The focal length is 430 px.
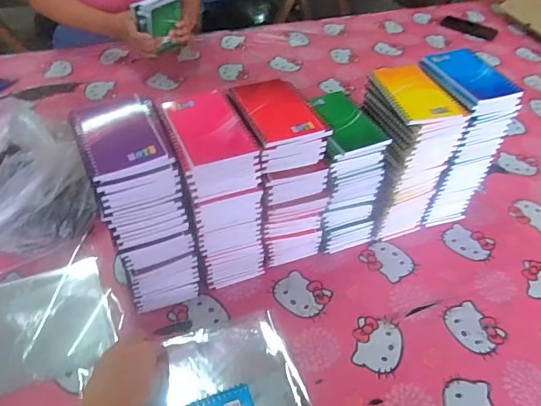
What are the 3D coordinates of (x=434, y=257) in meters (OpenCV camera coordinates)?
(0.282, 0.094, 0.746)

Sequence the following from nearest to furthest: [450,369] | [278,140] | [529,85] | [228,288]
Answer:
[278,140], [450,369], [228,288], [529,85]

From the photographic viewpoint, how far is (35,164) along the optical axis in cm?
60.5

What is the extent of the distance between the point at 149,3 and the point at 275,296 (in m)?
0.756

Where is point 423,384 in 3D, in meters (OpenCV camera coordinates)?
(0.208, 0.246, 0.589)

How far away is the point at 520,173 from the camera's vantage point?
919 mm

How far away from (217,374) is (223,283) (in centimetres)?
14.1

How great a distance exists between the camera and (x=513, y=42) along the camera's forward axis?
135.4 centimetres

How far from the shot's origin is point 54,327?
0.617m

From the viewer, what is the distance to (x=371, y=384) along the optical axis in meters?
0.587

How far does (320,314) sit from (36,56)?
103.7 cm

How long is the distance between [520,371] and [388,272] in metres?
0.226

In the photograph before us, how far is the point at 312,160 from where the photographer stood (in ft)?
1.895

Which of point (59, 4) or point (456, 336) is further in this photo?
point (59, 4)

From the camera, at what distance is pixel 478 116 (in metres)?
0.626

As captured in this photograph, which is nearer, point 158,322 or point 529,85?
point 158,322

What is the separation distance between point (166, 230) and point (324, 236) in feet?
0.892

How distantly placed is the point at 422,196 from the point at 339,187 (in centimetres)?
17.9

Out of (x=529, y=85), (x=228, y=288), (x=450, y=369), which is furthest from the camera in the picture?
(x=529, y=85)

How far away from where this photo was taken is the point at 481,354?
2.062ft

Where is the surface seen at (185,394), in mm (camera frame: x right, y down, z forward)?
(-112, 252, 569)

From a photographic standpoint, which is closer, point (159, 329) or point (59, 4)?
point (159, 329)

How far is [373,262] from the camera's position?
73.1cm
